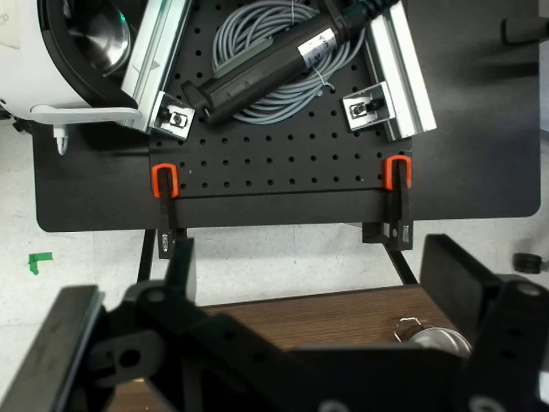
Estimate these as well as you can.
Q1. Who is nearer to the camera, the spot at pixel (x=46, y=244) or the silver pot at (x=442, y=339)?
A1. The silver pot at (x=442, y=339).

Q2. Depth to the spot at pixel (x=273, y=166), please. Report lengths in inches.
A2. Around 20.1 inches.

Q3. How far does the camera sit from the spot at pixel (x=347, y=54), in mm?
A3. Around 503 millimetres.

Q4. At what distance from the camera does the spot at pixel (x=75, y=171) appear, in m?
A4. Around 0.515 metres.

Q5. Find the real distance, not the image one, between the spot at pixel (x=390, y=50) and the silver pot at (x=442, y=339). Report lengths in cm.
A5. Around 37.1 centimetres.

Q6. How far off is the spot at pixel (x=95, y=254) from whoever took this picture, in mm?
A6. Around 1245 millimetres.

